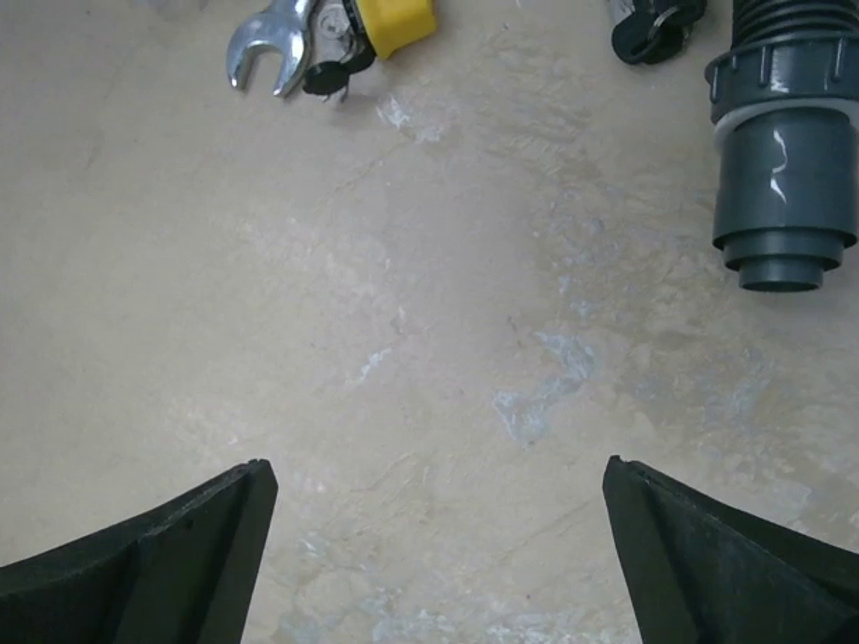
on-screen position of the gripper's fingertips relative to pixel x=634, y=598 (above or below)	above
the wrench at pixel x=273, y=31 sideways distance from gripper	4 in to the left
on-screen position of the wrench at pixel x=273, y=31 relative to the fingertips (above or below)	above
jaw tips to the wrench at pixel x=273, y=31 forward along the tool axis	11 in
